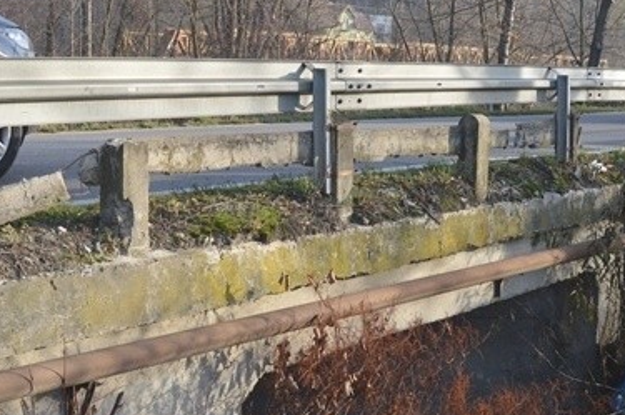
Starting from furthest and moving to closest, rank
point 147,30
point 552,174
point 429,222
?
point 147,30 → point 552,174 → point 429,222

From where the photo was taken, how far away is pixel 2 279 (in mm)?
4763

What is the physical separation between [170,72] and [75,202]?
791 millimetres

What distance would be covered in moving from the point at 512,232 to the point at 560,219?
25.2 inches

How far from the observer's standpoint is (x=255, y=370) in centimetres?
612

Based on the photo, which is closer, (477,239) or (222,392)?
(222,392)

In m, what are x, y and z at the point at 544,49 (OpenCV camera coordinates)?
(6.54, -4.48, 35.88)

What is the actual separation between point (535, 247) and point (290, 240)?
279cm

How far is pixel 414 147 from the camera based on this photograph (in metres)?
7.45

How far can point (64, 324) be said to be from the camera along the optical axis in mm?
4974

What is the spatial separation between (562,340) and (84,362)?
5259mm

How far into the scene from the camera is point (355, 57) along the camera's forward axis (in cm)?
2947

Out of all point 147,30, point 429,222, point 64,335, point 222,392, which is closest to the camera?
point 64,335

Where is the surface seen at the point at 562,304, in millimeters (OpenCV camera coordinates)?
(1857, 722, 9386)

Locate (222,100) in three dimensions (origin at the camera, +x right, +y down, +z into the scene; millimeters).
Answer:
(-463, -547, 6381)

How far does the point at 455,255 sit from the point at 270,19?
24220 mm

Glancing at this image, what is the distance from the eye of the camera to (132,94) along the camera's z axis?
5886 mm

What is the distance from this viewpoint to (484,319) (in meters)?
8.73

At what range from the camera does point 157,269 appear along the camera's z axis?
17.8 feet

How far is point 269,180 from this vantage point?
6.95 m

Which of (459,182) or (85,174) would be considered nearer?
(85,174)

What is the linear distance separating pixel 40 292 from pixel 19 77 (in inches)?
41.5
